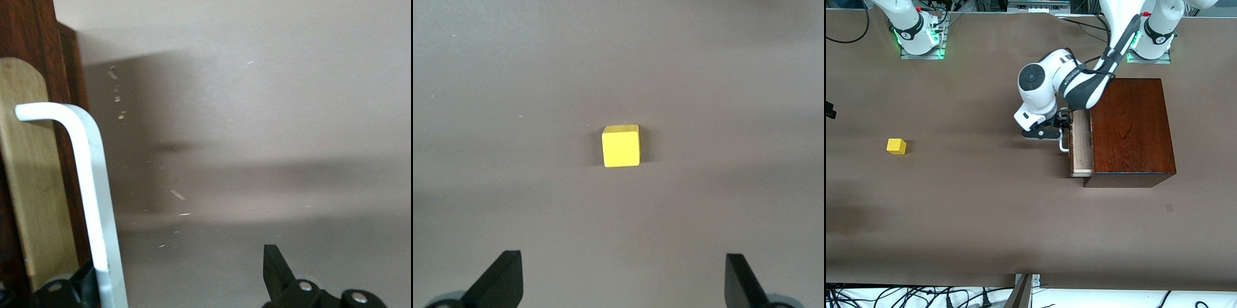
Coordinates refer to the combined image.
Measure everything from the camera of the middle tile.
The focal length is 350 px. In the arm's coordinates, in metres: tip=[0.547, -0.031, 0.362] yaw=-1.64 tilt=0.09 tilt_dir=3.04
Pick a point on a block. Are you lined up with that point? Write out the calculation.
Block: at (620, 144)
Spot straight below the gripper: (640, 126)
Offset right in the picture ≈ -0.028 m
Offset up in the picture ≈ -0.019 m
Picture right, in the arm's axes = (cos(yaw), sin(yaw)) = (cos(-1.64), sin(-1.64)) = (-0.069, -0.998)
Picture up, in the arm's axes = (-sin(yaw), cos(yaw)) = (0.998, -0.069)
Move = offset right × picture right + offset up × picture up = -0.028 × (-0.069, -0.998) + (-0.019) × (0.998, -0.069) = (-0.017, 0.029) m
New position = tip + move = (0.547, -0.031) + (-0.017, 0.029) = (0.530, -0.002) m
Distance to move = √((-0.017)² + 0.029²) = 0.034 m
Lined up (within 0.02 m)? 0.034 ≥ 0.02, so no
